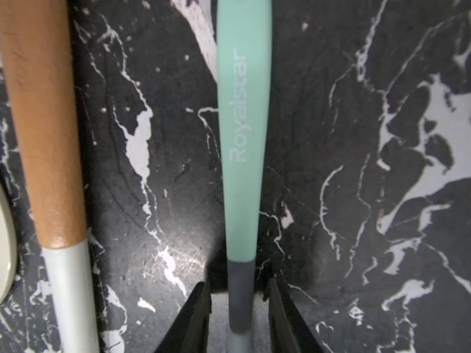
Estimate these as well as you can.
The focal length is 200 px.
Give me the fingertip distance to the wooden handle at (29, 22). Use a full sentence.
The straight-line distance between the gripper tips and the wooden handle is 12.5 centimetres.

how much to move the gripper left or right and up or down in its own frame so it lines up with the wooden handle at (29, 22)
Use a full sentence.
To center the wooden handle at (29, 22) on the tool axis, the gripper moves 7.1 centimetres left and 10.2 centimetres up.

